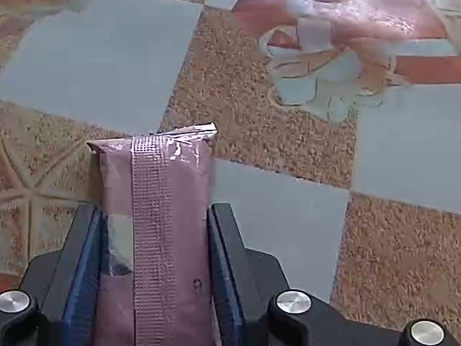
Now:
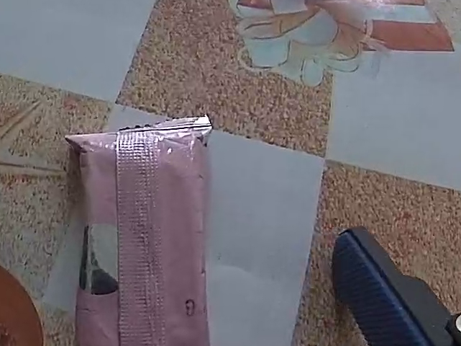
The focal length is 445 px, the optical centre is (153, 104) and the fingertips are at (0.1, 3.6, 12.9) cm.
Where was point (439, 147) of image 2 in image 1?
[459, 177]
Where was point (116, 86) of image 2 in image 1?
[154, 125]
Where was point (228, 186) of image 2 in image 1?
[258, 218]
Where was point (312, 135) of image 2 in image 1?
[338, 169]
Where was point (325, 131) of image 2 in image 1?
[350, 165]
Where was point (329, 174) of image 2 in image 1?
[353, 205]
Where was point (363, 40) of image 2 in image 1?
[387, 75]
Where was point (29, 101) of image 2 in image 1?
[72, 139]
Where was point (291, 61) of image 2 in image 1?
[318, 99]
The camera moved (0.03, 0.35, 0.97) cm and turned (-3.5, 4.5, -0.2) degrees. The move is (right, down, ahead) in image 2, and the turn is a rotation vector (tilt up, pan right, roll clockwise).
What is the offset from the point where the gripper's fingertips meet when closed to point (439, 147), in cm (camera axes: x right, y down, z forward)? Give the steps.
In image 1: (459, 177)
Lens distortion: too large to triangulate
Depth by eye ≈ 12.6 cm
Right of the camera ≈ 9.6 cm
Down from the camera ≈ 1.4 cm
Offset = (right, down, depth) - fingertips = (9.6, 1.4, 12.6) - (0.1, 3.6, 12.9) = (9.5, -2.2, -0.3) cm
If I closed now, would that point be between the fingertips? no
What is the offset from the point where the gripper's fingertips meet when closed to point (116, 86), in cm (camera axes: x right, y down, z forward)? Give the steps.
In image 1: (154, 125)
Lens distortion: small
Without the rotation = (154, 125) rotated by (3.5, -4.5, 0.2) degrees = (119, 98)
Shift in y = 98 - 86 = 12 px
Pixels from centre = 98 - 104 = -6 px
Depth = (focal length * move down - pixels from centre * move ahead) / shift = (445 * 0.35 - (-6) * 0.97) / 12 = (155.75 - (-5.82)) / 12 = 161.57 / 12 = 13.5 cm
Right of the camera = (x - centre x) * depth / focal length = (116 - 153) * 13.5 / 445 = -1.1 cm
Down from the camera = (y - centre y) * depth / focal length = (86 - 104) * 13.5 / 445 = -0.5 cm
Offset = (right, down, depth) - fingertips = (-1.1, -0.5, 13.5) - (0.1, 3.6, 12.9) = (-1.2, -4.1, 0.6) cm
If I closed now, would that point be between the fingertips? no
